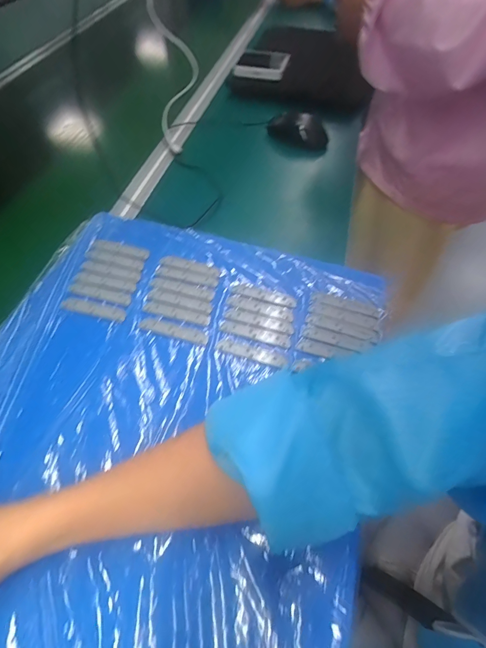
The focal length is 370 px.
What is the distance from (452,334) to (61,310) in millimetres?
385

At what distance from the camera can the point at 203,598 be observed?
268 mm

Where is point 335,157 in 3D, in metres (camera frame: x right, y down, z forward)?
(0.162, -0.292, 0.644)

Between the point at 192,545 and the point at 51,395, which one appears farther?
the point at 51,395

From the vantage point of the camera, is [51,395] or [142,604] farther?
[51,395]

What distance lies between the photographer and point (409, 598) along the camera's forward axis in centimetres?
39.6

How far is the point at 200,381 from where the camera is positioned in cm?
36.6

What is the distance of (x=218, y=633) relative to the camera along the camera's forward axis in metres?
0.257

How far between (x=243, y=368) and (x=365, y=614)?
34.0 centimetres

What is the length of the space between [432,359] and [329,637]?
0.675ft

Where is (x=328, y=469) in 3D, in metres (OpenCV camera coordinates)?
(0.057, 0.097, 0.245)

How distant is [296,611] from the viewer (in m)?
0.264

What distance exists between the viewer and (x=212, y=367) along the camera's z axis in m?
0.376

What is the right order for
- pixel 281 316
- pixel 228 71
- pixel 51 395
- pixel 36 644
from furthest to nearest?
pixel 228 71 > pixel 281 316 > pixel 51 395 > pixel 36 644

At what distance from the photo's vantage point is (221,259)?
0.467 m

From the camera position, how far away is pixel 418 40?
44.5cm

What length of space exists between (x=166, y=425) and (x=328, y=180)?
1.710 ft

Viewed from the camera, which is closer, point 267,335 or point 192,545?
point 192,545

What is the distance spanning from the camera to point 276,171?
0.652m

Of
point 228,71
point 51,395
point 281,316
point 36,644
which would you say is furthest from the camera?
point 228,71

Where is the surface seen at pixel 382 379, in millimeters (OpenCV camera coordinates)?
(92, 37, 241)

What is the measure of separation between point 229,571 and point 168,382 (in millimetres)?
169

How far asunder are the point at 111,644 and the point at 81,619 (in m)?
0.028
